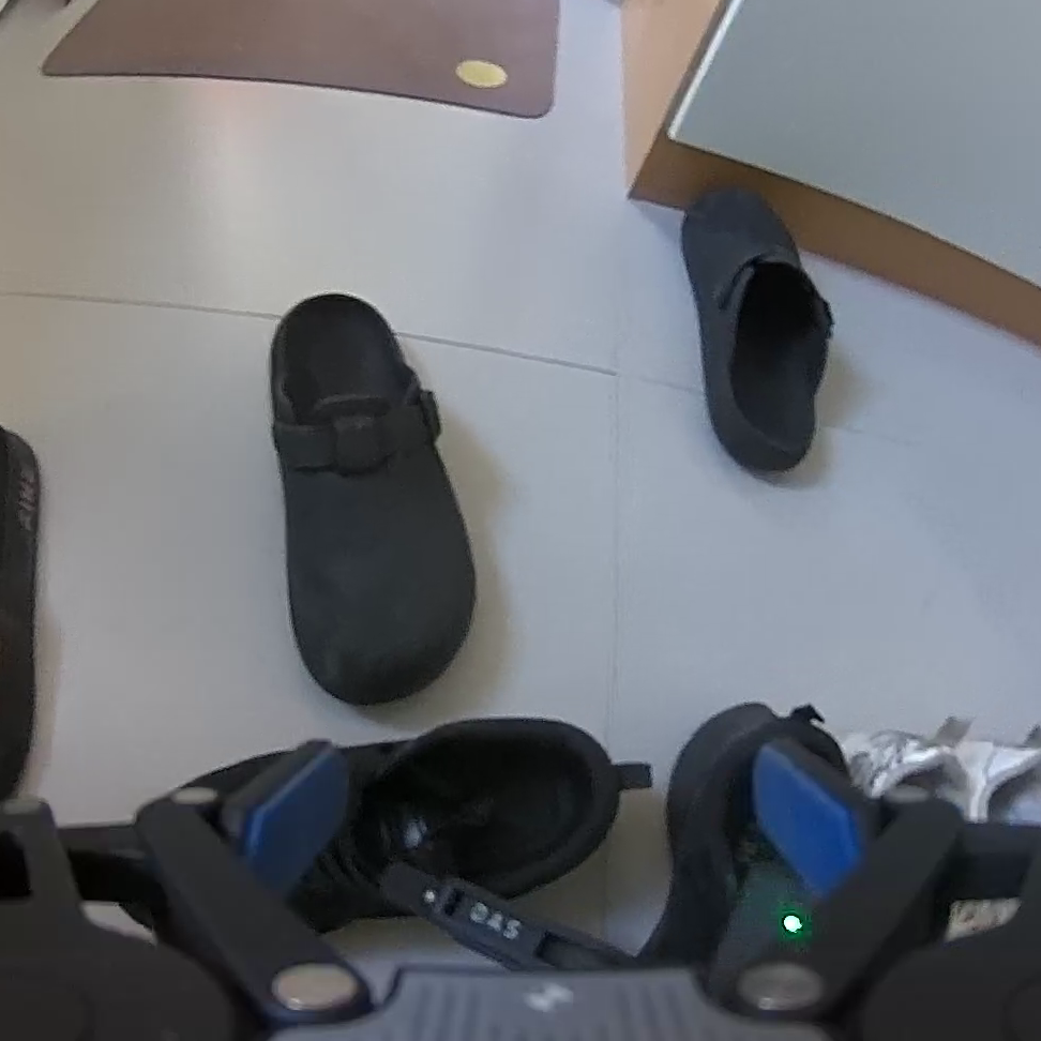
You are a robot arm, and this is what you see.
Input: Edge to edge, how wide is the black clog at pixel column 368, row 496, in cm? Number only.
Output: 10.4
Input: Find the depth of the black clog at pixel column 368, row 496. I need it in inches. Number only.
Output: 17.2
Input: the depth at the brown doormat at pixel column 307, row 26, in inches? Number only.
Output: 27.5
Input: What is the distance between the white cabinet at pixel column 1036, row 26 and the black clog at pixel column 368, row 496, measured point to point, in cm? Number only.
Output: 62.6
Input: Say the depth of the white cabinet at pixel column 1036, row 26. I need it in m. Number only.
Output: 0.428
